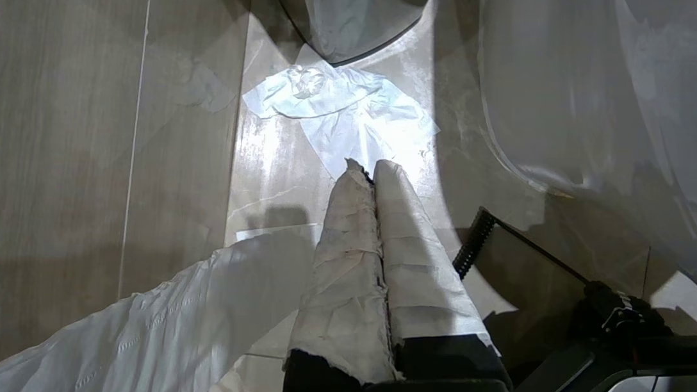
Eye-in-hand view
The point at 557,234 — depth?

61.7 centimetres.

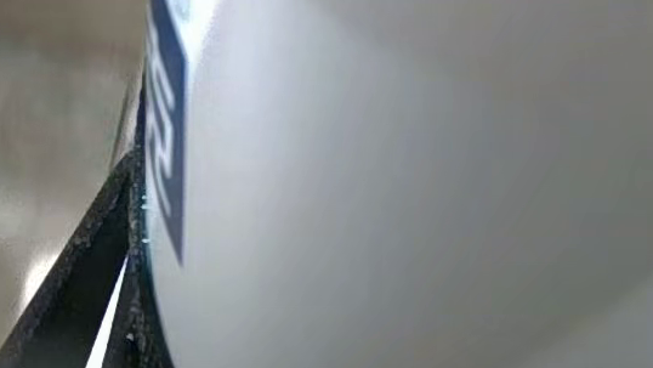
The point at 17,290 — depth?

59.2 centimetres.

